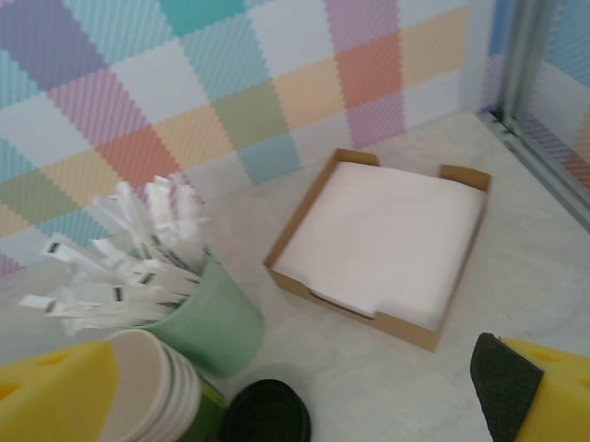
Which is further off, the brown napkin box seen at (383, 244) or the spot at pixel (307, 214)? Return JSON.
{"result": "spot at pixel (307, 214)"}
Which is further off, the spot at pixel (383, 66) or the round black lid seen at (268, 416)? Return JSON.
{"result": "spot at pixel (383, 66)"}
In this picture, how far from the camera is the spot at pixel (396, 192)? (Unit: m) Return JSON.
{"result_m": 0.460}
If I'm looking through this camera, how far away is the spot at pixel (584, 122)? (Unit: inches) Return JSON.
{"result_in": 18.2}
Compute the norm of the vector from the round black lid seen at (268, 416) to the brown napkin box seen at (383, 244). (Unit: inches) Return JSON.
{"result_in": 8.8}
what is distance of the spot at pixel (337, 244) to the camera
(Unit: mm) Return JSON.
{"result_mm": 443}
